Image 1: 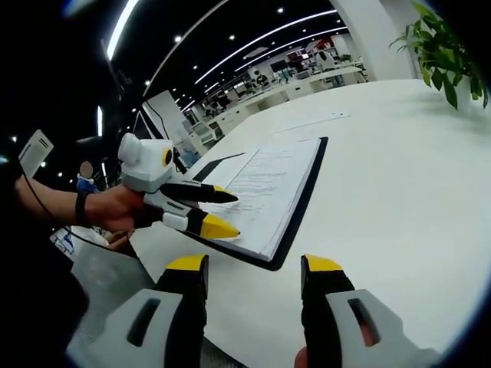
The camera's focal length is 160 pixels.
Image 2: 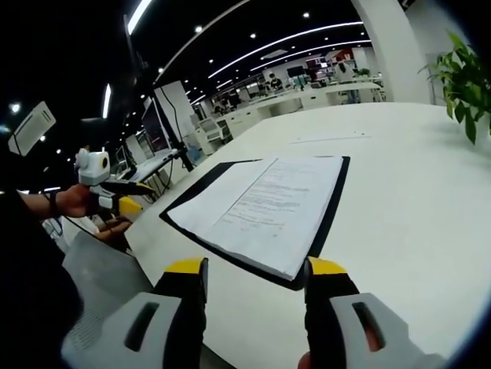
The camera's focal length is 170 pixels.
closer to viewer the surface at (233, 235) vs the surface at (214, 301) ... the surface at (214, 301)
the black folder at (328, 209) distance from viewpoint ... 24.1 cm
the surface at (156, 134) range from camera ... 66.4 cm
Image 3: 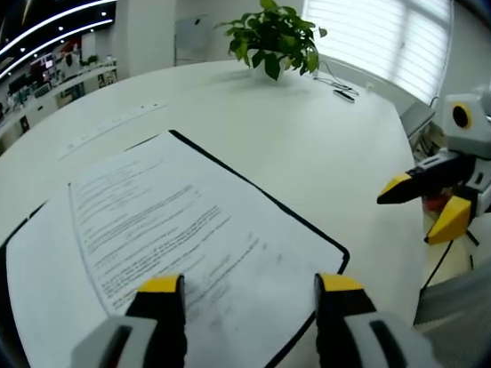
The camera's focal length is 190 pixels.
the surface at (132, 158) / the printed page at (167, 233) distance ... 14.5 cm
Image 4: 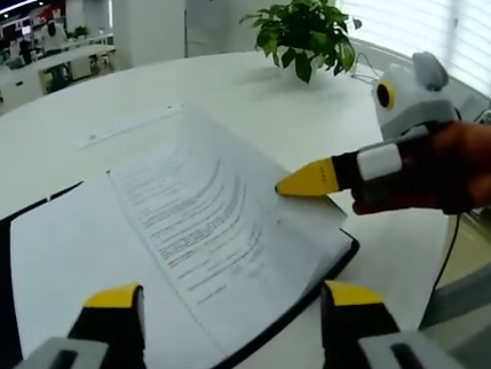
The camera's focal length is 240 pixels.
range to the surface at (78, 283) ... 18.9 cm
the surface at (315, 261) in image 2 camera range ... 9.0 cm
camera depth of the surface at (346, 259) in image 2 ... 15.9 cm
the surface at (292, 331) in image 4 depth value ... 18.7 cm
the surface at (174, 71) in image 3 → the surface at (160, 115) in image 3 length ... 59.6 cm
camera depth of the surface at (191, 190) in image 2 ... 55.1 cm
